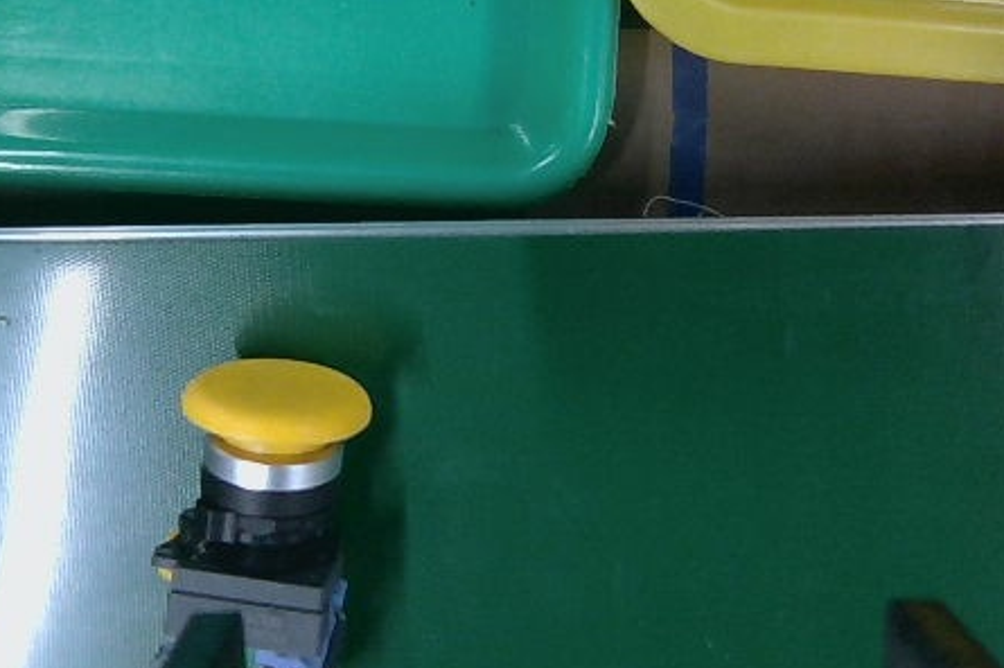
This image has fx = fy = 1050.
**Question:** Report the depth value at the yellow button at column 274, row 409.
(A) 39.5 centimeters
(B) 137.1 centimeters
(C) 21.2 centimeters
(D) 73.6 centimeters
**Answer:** C

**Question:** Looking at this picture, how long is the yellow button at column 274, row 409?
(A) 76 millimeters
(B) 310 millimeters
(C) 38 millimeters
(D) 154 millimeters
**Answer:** C

